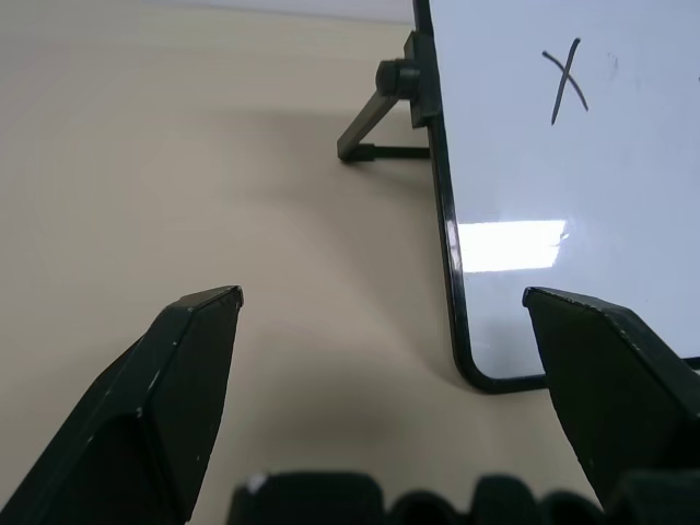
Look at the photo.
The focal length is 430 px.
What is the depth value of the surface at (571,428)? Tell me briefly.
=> 8.4 centimetres.
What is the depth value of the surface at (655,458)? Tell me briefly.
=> 6.3 centimetres.
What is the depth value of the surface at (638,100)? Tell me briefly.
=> 17.0 centimetres.
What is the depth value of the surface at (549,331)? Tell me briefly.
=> 9.5 centimetres.
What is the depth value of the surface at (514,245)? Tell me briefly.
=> 14.9 centimetres.
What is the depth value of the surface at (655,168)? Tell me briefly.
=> 16.7 centimetres.
